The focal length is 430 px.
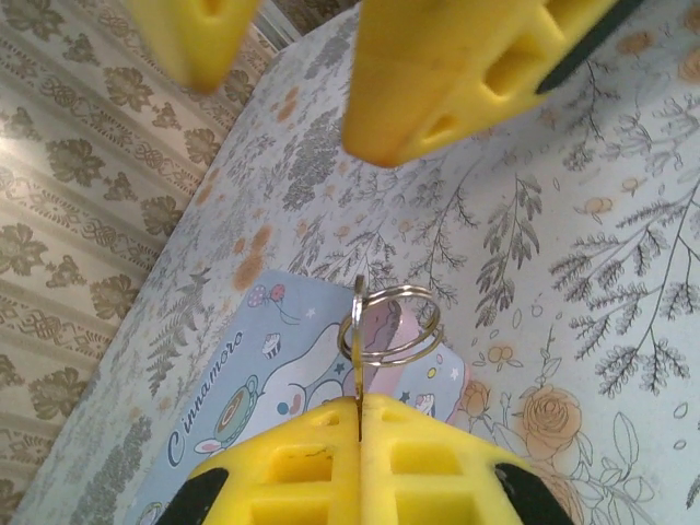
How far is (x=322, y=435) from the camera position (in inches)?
2.90

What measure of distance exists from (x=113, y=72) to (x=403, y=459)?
0.730 meters

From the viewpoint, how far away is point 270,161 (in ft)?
1.833

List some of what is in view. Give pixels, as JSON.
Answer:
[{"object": "ring", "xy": [394, 326]}, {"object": "key", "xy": [358, 345]}]

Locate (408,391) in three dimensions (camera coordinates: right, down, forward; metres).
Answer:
(0.025, 0.059, 0.197)

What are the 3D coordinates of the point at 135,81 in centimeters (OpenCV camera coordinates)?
(-33.3, -27.7, 64.3)

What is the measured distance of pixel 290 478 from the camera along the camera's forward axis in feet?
0.242

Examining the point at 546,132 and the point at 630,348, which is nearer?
the point at 630,348

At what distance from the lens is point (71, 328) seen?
0.571m

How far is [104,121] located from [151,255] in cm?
20.3

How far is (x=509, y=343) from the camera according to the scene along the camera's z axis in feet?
0.748

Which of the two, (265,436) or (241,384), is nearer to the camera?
(265,436)

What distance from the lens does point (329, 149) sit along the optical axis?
0.471 m

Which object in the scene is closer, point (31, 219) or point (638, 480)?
point (638, 480)

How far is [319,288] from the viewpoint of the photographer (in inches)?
9.07

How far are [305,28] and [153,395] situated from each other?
69.8 cm

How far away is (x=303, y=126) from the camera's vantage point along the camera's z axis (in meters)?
0.549

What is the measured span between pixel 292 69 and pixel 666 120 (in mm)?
588
